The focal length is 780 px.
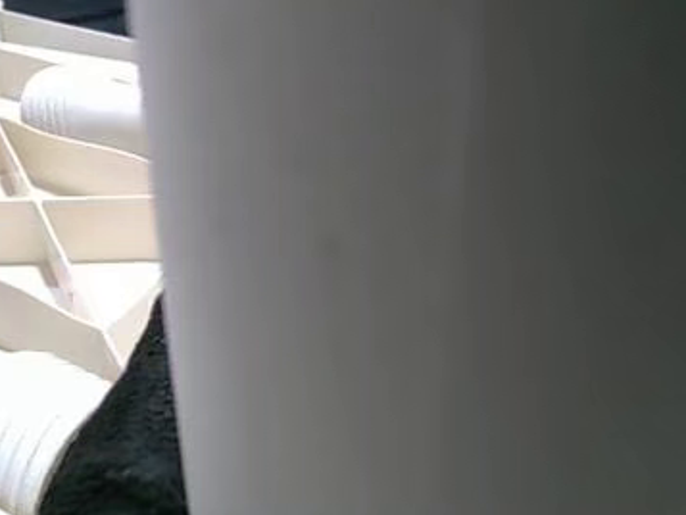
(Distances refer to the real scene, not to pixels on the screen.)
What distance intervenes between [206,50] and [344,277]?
18mm

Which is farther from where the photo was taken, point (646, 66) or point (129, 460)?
point (129, 460)

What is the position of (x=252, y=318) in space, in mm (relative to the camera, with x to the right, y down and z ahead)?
(-7, 4, 58)

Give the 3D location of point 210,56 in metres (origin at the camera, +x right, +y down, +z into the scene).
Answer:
(-0.009, -0.014, 0.052)

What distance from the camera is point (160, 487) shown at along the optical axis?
6.9cm

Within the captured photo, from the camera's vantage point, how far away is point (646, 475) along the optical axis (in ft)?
0.188

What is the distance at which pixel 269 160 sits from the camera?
52mm

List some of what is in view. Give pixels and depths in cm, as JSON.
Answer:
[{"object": "leg", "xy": [525, 227], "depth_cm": 4.9}]

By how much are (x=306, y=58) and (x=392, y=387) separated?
0.024 m

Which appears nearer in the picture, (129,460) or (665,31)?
(665,31)

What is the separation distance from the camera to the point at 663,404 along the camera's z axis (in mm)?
54

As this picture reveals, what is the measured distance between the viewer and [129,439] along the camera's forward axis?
70mm

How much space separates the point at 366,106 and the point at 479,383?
0.021 m

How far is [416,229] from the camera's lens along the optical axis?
5.1cm

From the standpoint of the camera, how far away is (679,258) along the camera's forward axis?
49 mm

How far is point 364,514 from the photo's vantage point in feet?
0.203
